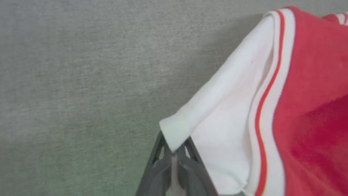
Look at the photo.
distance from camera to the spot at pixel <181, 26> (centimeters) = 16.1
point-to-point distance the spot at pixel <79, 146>–the spot at pixel <97, 11> (centimeters) = 10.9
nearest pick (the spot at pixel <97, 11>, the spot at pixel <262, 35>) = spot at pixel <262, 35>
more distant of the spot at pixel <339, 37> / the spot at pixel <79, 146> = spot at pixel <339, 37>
